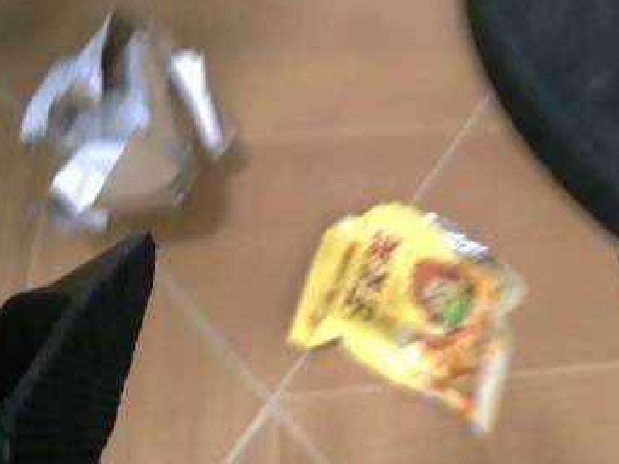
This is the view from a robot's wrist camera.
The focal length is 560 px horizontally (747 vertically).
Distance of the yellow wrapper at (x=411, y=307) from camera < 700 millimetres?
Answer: Yes
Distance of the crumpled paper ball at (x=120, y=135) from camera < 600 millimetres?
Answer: Yes
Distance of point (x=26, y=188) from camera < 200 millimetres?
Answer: No
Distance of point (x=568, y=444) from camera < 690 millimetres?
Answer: Yes
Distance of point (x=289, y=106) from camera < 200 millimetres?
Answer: No
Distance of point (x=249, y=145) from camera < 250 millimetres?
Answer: No
